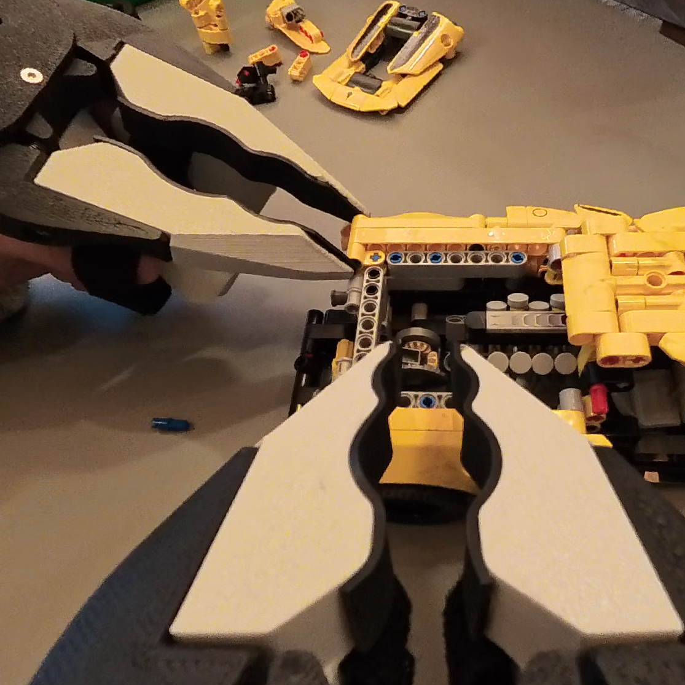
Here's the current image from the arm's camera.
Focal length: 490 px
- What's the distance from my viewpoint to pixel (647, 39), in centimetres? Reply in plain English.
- From the viewpoint of this photo, pixel (647, 39) is 32 cm away.
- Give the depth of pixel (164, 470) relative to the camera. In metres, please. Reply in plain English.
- Pixel (164, 470) sits 0.23 m from the camera.
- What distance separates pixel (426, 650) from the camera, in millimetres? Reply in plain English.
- From where the picture was taken, pixel (426, 650) is about 162 mm away.
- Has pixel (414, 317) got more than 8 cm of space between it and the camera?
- Yes.
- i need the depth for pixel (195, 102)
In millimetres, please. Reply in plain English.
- Looking through the camera, pixel (195, 102) is about 206 mm away.
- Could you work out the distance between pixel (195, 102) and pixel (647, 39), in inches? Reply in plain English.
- The estimated distance from pixel (647, 39) to pixel (195, 102) is 12 in.
